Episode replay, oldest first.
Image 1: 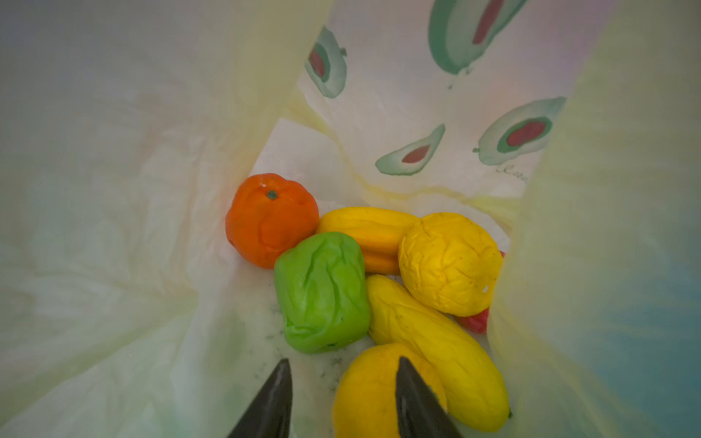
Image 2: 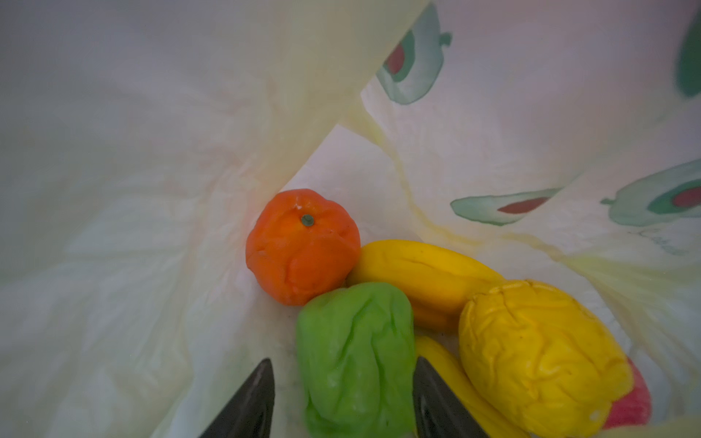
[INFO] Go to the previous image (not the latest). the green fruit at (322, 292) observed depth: 15.3 cm
